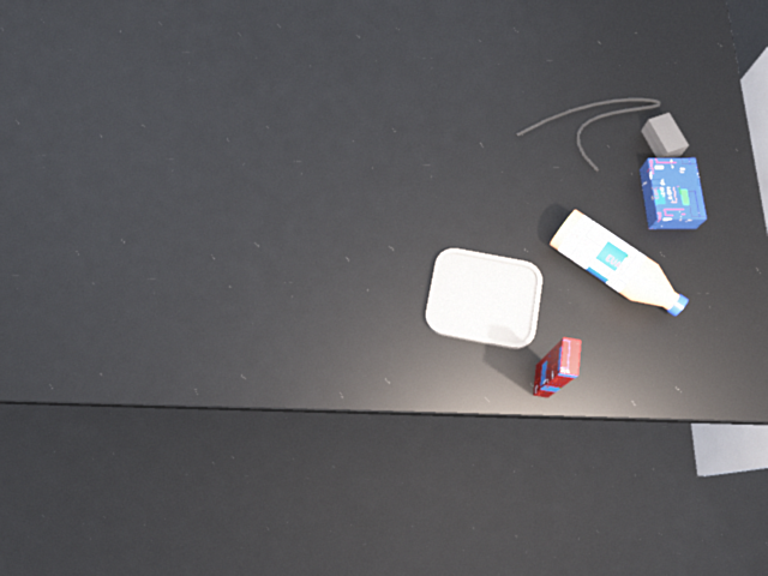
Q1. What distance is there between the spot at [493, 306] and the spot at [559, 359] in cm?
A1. 19.4 centimetres

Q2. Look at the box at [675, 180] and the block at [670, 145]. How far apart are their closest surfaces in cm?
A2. 1.2 centimetres

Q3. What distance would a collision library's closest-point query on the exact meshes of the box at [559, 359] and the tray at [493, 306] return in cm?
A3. 3.1 centimetres

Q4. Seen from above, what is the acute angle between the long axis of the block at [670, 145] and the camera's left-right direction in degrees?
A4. 70°

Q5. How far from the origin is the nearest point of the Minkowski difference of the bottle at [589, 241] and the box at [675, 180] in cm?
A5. 6.6 centimetres

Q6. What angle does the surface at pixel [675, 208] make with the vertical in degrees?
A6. 90°

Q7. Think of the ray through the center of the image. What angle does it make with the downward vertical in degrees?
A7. 19°

